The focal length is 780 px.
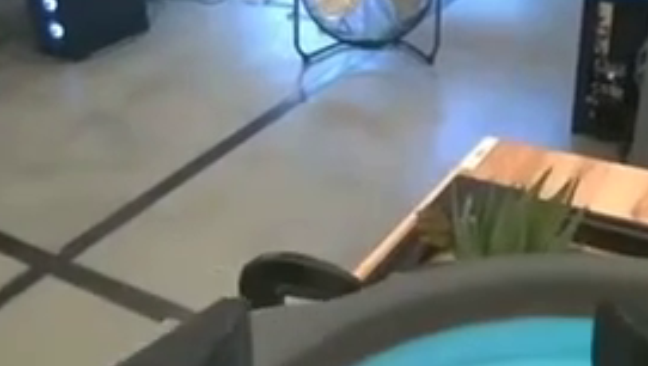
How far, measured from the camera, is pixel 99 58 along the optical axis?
11.320ft

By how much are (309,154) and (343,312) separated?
7.770 feet

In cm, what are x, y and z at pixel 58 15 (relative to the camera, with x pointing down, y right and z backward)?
(-70.9, -111.9, -335.5)

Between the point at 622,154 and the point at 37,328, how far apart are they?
1683 millimetres

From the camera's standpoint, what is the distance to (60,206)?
2.410 meters

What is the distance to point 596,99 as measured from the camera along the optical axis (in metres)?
2.325

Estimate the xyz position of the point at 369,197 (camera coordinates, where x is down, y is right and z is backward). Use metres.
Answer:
(0.043, 0.139, -2.306)

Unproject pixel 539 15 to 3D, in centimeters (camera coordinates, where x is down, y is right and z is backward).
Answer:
(-76.9, 99.3, -352.4)

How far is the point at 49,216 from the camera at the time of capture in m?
2.361

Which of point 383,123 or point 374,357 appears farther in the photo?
point 383,123

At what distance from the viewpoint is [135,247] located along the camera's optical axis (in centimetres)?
218.8

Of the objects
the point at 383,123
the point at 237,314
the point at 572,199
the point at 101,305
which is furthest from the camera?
the point at 383,123

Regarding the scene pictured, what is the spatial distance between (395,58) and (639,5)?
48.49 inches

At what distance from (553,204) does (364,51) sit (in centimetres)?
289.2

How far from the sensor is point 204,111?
290.7 cm

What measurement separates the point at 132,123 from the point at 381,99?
35.98 inches

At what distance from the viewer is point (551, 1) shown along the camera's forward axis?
3.671m

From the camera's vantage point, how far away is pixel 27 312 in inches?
78.10

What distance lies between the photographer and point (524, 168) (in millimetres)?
686

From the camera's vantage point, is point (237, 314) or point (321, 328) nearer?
point (237, 314)

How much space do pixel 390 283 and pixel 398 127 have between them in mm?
2481

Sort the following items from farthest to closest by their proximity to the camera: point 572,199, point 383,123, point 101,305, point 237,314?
point 383,123, point 101,305, point 572,199, point 237,314

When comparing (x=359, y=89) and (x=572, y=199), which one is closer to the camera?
(x=572, y=199)
